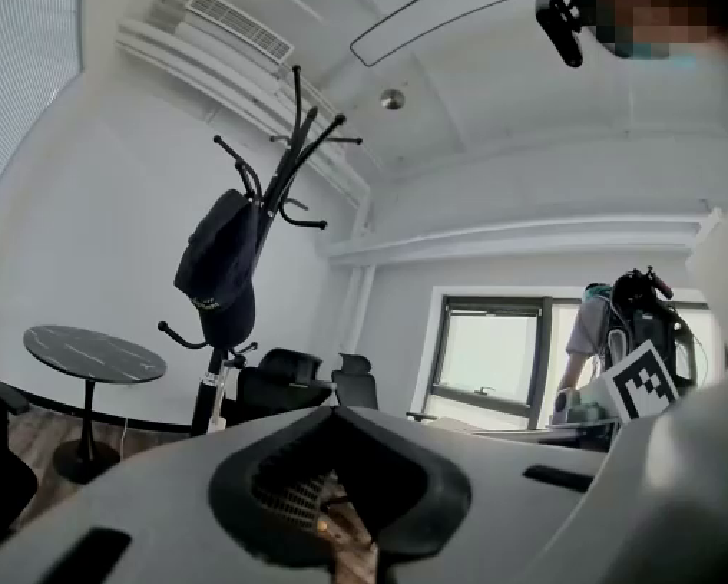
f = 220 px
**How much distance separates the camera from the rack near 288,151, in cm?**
46

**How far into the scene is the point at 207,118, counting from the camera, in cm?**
138

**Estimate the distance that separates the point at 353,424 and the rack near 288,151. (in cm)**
58

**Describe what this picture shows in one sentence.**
A wide-angle view of a white-walled room shows a dark cap hanging on a black coat stand, a round table, office chairs, and a person with gear on their back near a window.

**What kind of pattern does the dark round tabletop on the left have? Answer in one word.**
Marbled

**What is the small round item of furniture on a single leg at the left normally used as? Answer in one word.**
Table

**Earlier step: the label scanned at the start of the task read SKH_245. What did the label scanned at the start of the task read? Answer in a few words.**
SKH_245

